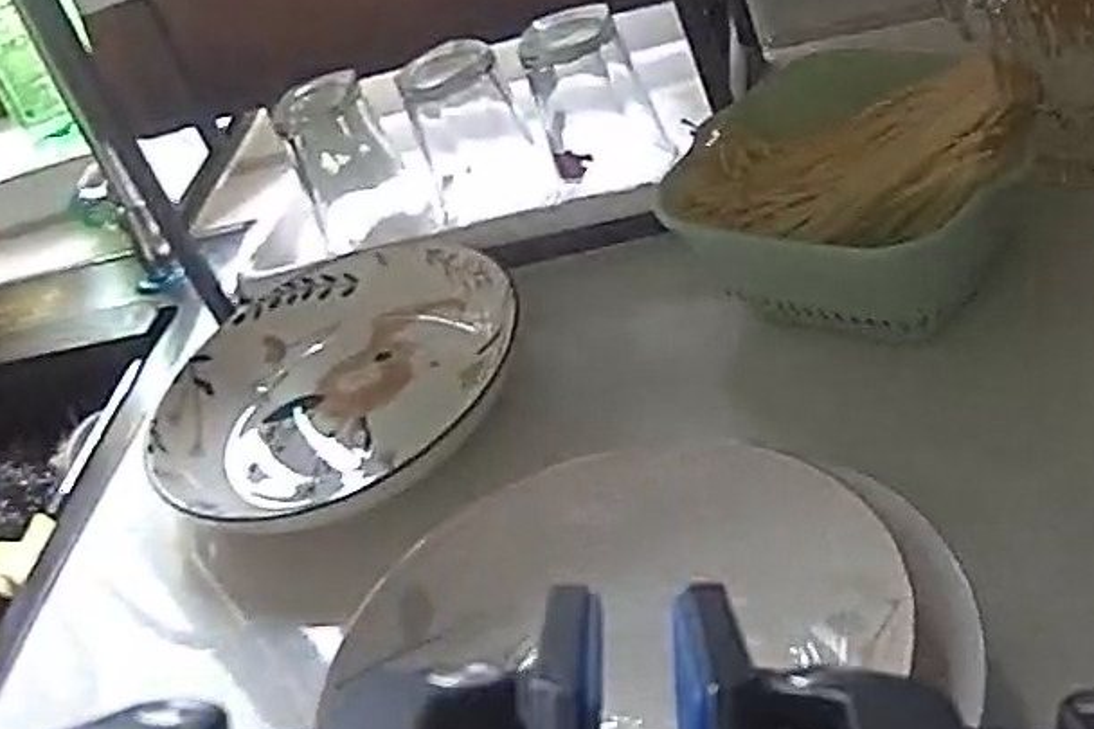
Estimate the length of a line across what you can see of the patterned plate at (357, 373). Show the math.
True size ≈ 17.9 cm
Edge pixels: (150, 479), (515, 296)
Apparent size = √((515 - 150)² + (479 - 296)²) = 408 px
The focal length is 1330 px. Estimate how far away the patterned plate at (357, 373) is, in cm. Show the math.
Depth = focal length · true size / apparent size = 1330 · 17.9 / 408 = 58.4 cm
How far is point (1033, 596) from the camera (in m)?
0.386
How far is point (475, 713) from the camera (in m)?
0.098
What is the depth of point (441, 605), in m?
0.424
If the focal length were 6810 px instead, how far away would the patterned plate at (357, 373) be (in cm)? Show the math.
Depth = focal length · true size / apparent size = 6810 · 17.9 / 408 = 298.8 cm
